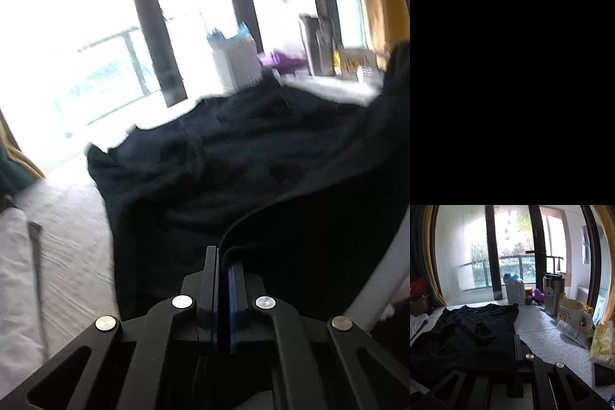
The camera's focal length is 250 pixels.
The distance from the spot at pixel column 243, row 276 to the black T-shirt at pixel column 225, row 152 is 26 cm.
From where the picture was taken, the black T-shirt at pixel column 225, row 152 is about 34 cm away.
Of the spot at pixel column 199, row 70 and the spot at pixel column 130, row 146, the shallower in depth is the spot at pixel column 130, row 146.
